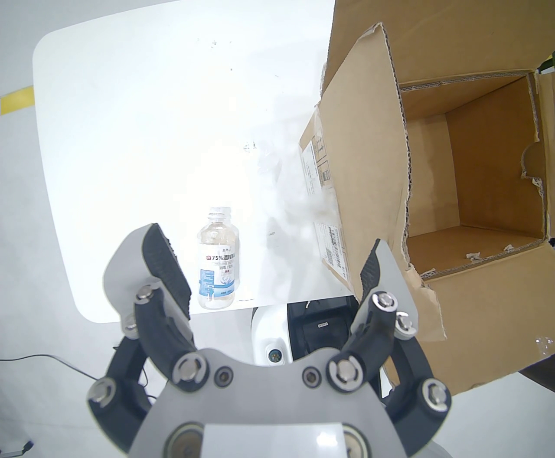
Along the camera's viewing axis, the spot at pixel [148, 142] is 373 millimetres out.
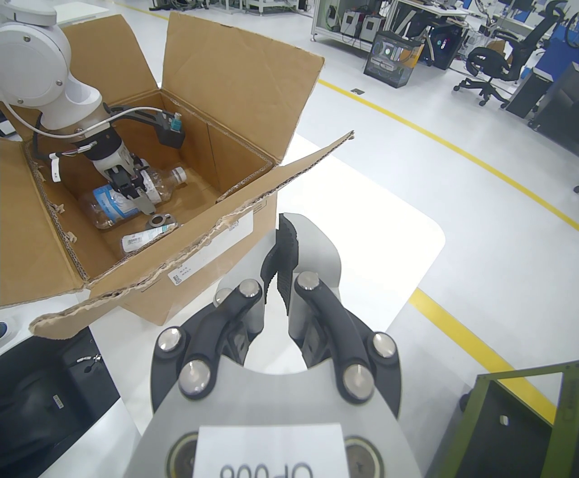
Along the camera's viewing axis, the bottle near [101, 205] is 353 millimetres out.
